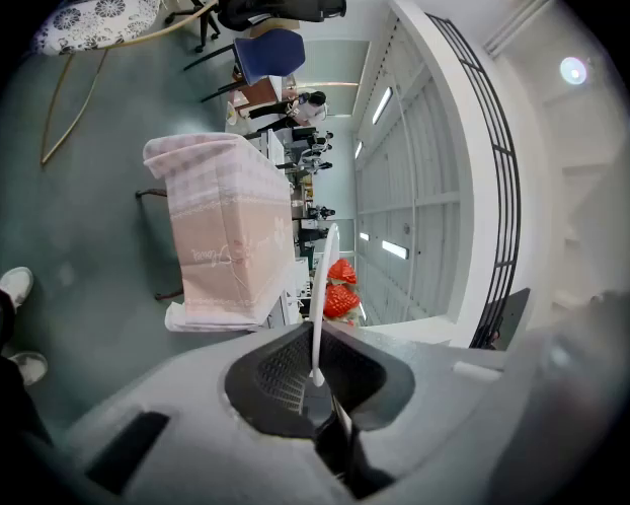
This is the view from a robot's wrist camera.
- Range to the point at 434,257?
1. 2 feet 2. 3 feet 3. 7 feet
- 3.
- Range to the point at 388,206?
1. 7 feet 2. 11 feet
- 2.
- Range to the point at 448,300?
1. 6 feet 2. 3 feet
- 1.
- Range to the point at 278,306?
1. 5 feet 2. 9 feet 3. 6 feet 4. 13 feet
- 1.
